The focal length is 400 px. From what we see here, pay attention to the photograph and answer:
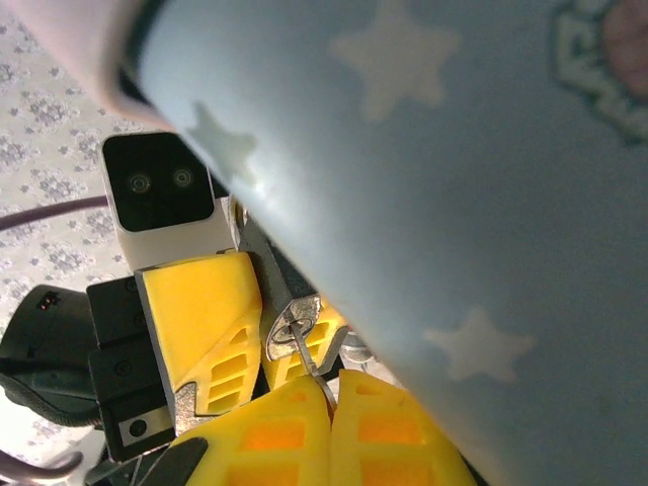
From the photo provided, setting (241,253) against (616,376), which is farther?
(241,253)

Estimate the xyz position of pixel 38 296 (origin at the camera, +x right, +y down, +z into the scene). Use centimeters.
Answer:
(-15.7, 2.9, 21.4)

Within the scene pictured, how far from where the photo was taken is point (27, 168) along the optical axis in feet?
1.986

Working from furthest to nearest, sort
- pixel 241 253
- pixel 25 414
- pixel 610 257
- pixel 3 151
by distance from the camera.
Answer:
1. pixel 25 414
2. pixel 3 151
3. pixel 241 253
4. pixel 610 257

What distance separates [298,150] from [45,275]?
73.7cm

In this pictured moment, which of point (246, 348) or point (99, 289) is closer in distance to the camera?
point (246, 348)

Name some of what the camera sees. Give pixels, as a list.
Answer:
- key (308, 361)

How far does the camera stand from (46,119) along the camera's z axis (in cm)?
60.0

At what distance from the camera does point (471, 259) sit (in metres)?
0.044

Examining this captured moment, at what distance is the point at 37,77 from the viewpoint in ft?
1.939

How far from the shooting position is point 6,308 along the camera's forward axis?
627 millimetres

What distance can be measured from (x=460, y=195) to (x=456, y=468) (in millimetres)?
39

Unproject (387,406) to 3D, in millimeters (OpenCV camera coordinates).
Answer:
(12, 30, 74)

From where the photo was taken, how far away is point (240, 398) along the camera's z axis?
126 millimetres

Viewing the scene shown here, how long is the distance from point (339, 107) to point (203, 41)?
0.019 m

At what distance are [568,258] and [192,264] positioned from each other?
0.087 m

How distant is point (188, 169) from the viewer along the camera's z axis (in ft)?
0.587

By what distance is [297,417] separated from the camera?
71mm
